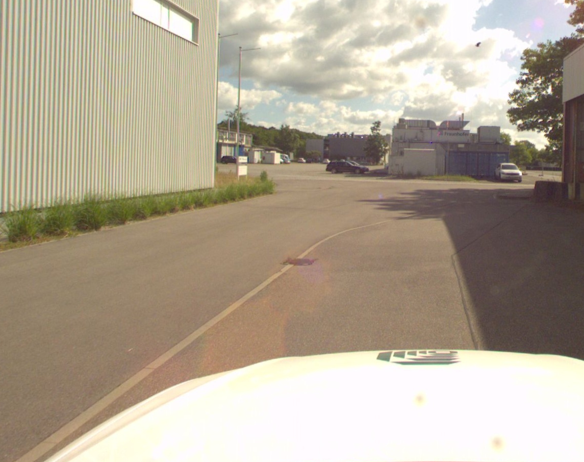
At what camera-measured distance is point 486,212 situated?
14.4 metres

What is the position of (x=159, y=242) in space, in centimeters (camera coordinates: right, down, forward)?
(-223, 15, 979)

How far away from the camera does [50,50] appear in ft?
42.0

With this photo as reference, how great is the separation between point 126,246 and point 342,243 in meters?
3.71

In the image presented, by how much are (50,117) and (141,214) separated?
329 cm

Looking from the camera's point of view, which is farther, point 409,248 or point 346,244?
point 346,244

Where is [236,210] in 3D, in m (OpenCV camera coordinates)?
(-1.44, -0.63, 15.03)

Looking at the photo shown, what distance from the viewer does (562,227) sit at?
10295mm

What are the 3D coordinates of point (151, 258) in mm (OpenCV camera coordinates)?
(-2036, 356, 8486)

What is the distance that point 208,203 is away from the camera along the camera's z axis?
15428mm

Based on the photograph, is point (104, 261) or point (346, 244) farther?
point (346, 244)

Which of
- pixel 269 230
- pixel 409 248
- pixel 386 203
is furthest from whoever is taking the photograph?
pixel 386 203

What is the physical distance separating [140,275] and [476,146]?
4320cm

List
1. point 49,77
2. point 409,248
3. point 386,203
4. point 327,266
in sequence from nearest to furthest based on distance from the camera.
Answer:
point 327,266
point 409,248
point 49,77
point 386,203

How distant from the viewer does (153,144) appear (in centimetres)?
1728

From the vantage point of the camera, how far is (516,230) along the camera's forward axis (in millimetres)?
10218

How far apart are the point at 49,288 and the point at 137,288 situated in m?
0.95

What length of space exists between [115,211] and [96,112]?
4475 millimetres

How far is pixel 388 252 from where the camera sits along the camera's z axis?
8372 mm

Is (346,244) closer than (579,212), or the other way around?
(346,244)

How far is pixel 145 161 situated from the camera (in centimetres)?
1699

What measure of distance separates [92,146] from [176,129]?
4.40m

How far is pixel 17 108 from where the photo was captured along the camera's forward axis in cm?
1212
